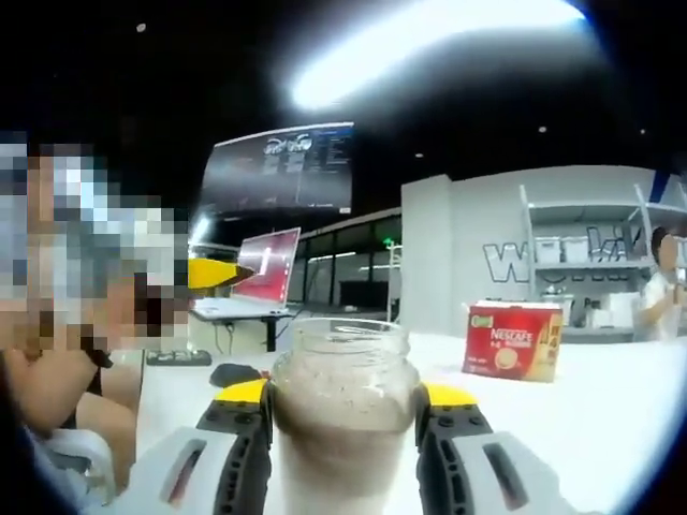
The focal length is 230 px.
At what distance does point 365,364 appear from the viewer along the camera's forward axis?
0.084 m

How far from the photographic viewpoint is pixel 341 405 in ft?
0.251

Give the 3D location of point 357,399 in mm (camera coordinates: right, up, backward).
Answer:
(5, -47, -78)

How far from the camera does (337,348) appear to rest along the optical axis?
84 millimetres

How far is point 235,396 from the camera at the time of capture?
79 millimetres

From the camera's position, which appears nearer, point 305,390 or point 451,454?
point 451,454

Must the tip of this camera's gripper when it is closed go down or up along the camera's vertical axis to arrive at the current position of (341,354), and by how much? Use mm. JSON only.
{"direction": "up", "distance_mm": 25}

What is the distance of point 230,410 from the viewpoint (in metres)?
0.070

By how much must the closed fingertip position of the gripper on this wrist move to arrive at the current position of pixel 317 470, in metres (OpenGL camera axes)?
(-0.023, -0.030, 0.055)

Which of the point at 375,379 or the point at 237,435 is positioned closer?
the point at 237,435

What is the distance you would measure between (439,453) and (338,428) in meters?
0.039

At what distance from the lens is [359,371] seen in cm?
8.3

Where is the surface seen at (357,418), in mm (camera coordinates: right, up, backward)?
(5, -55, -75)

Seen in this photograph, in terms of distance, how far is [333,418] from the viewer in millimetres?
74

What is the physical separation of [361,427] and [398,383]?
0.024 metres

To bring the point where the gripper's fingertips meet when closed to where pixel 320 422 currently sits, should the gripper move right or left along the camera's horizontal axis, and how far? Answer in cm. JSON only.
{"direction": "left", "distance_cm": 2.1}

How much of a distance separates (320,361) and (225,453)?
2.01 inches

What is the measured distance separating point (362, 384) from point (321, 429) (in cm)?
2.5

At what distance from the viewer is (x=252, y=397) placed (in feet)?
0.266

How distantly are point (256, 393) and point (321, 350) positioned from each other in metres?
0.037

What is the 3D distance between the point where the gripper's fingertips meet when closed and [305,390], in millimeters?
56

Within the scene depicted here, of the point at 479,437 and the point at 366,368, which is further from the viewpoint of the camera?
the point at 366,368

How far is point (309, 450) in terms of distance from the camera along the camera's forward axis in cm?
7.4

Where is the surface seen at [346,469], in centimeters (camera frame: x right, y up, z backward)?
(0.1, -8.1, -7.0)
